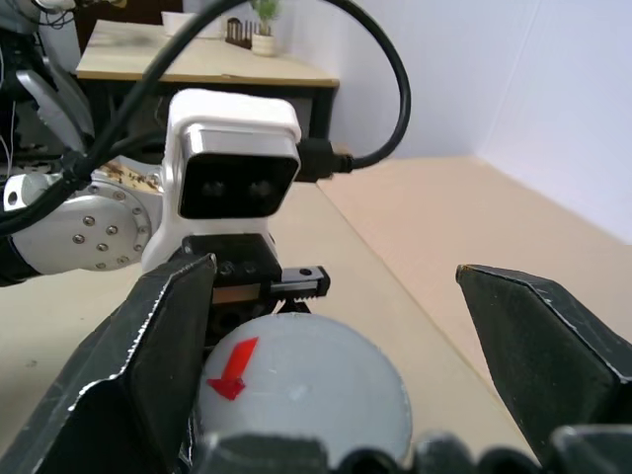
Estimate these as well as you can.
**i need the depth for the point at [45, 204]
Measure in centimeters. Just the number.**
16.3

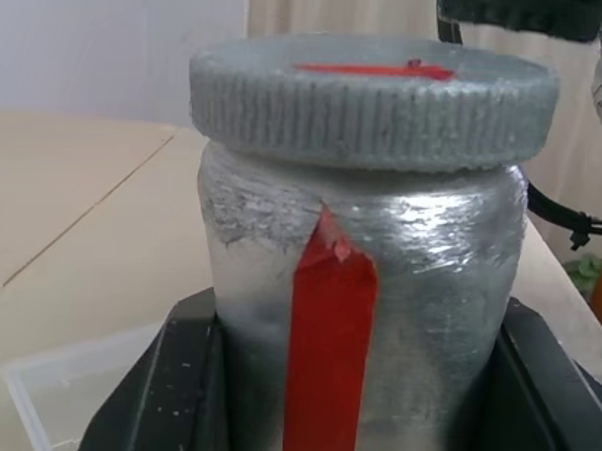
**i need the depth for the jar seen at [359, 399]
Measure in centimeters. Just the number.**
6.5

